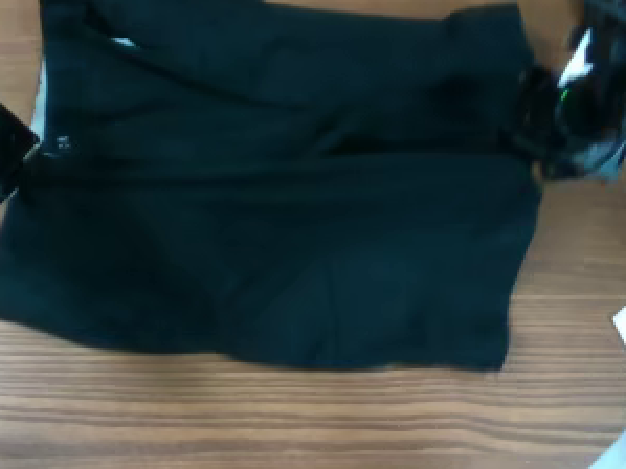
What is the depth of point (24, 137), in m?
0.816
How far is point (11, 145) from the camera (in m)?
0.817
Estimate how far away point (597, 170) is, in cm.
79.1
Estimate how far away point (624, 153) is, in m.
0.795
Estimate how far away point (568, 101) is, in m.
0.749
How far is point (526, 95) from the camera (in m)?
0.797
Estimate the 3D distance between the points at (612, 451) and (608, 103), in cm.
25.2
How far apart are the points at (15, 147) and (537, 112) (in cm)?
43.9
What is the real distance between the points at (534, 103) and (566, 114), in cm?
5.0
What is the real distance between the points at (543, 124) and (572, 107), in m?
0.041
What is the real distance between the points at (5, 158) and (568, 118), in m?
0.459
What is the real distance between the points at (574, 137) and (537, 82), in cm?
7.1
